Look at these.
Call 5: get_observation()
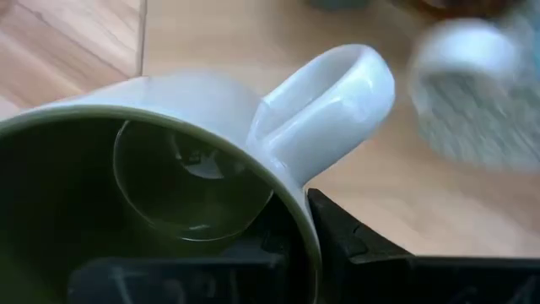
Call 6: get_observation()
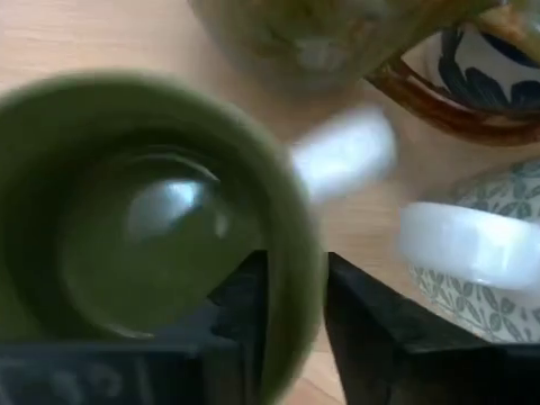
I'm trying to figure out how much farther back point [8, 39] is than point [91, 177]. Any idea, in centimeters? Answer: I'd say 6.4 cm.
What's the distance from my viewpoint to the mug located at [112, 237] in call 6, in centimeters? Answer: Maybe 13.9 cm.
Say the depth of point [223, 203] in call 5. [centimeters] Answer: I'd say 14.2 cm.
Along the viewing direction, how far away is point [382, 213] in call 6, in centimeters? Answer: 19.7 cm or so.
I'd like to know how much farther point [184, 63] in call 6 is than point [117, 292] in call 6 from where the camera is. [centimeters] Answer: Something like 6.2 cm.
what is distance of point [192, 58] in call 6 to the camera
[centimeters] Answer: Looks like 20.1 cm.
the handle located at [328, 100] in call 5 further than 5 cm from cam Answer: Yep.
